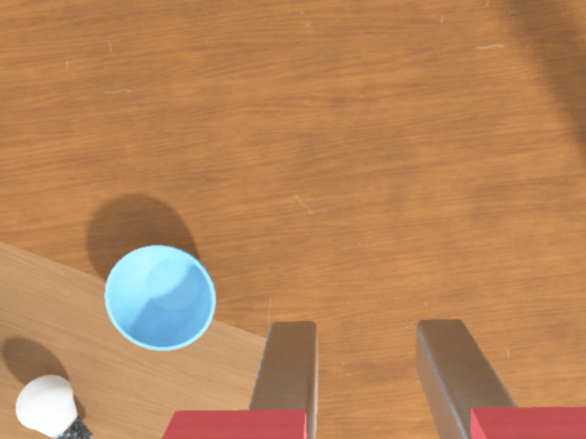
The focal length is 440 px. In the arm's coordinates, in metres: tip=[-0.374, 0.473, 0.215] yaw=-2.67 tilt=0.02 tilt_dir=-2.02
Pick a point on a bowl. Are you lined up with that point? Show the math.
Bowl: at (161, 297)
Where the gripper would land: (333, 187)
Error right in the image ≈ -0.165 m
Error up in the image ≈ -0.101 m
Image right, in the arm's axes = (cos(yaw), sin(yaw)) = (cos(-2.67), sin(-2.67)) = (-0.891, -0.454)
Image up, in the arm's axes = (-sin(yaw), cos(yaw)) = (0.454, -0.891)
Move = error right × image right + error up × image up = -0.165 × (-0.891, -0.454) + (-0.101) × (0.454, -0.891) = (0.101, 0.165) m
Goal = tip + move = (-0.374, 0.473) + (0.101, 0.165) = (-0.273, 0.638) m
Distance to move = √(0.101² + 0.165²) = 0.193 m
Lined up (within 0.02 m)? 0.193 ≥ 0.02, so no
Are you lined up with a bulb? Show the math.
Bulb: at (53, 413)
Where the gripper would land: (333, 187)
Error right in the image ≈ -0.256 m
Error up in the image ≈ -0.195 m
Image right, in the arm's axes = (cos(yaw), sin(yaw)) = (cos(-2.67), sin(-2.67)) = (-0.891, -0.454)
Image up, in the arm's axes = (-sin(yaw), cos(yaw)) = (0.454, -0.891)
Move = error right × image right + error up × image up = -0.256 × (-0.891, -0.454) + (-0.195) × (0.454, -0.891) = (0.140, 0.290) m
Goal = tip + move = (-0.374, 0.473) + (0.140, 0.290) = (-0.234, 0.763) m
Distance to move = √(0.140² + 0.290²) = 0.322 m
Lined up (within 0.02 m)? 0.322 ≥ 0.02, so no
